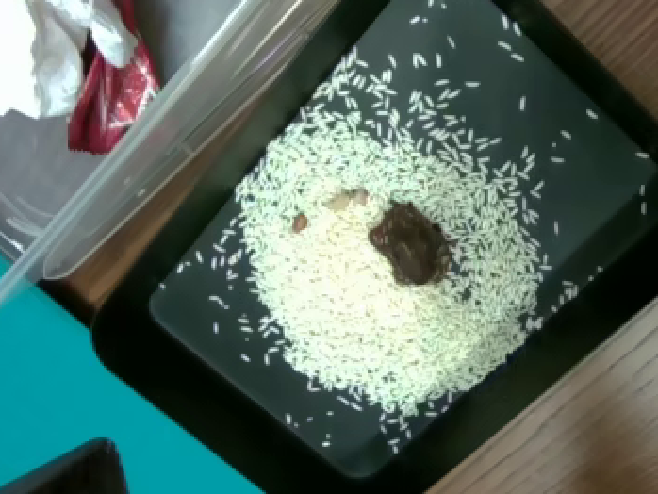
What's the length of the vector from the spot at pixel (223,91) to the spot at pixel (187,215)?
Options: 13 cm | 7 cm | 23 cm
7 cm
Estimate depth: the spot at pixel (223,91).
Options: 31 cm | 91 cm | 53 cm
31 cm
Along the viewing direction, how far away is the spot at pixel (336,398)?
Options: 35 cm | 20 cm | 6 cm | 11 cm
35 cm
